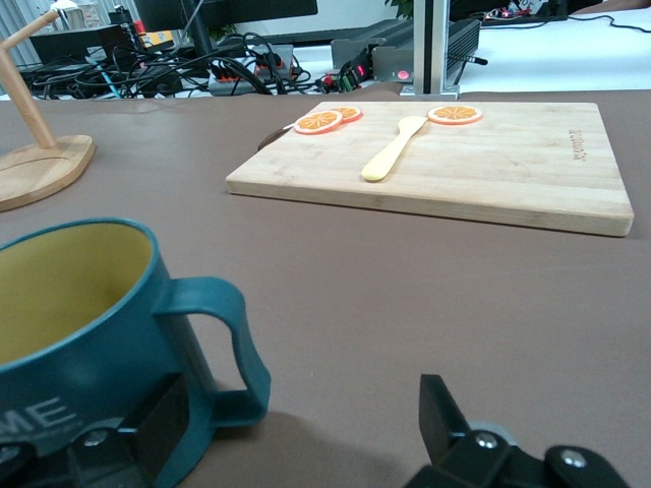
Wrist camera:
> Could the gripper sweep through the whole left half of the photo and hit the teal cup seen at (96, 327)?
yes
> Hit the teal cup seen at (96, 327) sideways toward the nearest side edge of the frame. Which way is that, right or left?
left
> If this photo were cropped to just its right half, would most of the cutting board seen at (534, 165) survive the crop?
yes
